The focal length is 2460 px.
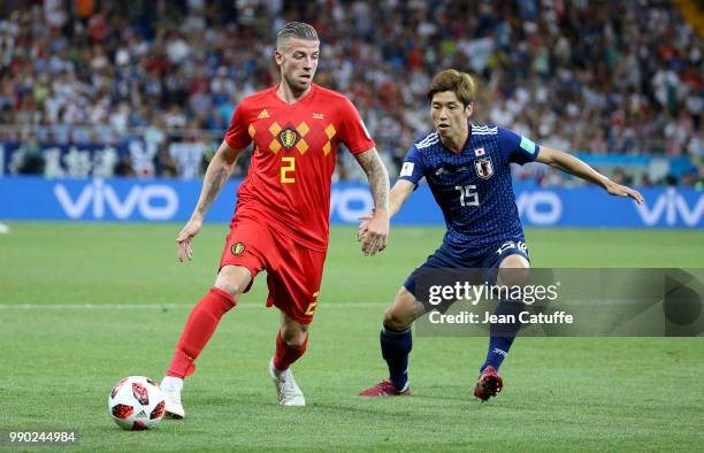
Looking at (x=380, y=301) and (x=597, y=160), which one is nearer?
(x=380, y=301)

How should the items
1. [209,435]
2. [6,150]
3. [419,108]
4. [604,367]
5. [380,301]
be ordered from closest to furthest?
[209,435], [604,367], [380,301], [6,150], [419,108]

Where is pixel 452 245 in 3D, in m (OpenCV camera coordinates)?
(0.67, 0.13, 16.39)

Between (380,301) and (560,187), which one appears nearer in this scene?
(380,301)

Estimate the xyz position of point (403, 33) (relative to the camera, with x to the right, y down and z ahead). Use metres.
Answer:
(1.38, -5.19, 66.19)

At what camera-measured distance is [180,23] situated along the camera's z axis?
61.9m

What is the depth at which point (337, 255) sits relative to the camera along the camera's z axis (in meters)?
40.9

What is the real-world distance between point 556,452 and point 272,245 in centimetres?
283

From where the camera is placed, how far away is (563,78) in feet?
216

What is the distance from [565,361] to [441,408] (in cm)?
492

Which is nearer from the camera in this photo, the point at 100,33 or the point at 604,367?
the point at 604,367

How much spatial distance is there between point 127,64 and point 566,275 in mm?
26246

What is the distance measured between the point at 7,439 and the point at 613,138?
5060cm

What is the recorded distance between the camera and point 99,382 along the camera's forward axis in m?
16.5

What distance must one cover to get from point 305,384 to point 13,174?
36.3 m

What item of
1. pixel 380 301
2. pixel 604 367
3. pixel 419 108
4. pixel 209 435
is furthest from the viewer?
pixel 419 108

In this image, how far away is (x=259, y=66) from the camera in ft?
198

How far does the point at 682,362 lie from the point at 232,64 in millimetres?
41514

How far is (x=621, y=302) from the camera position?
26922 mm

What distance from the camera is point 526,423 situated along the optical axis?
545 inches

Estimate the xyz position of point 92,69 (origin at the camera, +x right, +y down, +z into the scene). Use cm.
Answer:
(-600, -363, 5691)

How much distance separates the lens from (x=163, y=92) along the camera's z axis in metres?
58.1

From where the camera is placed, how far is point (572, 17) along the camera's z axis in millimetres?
70062
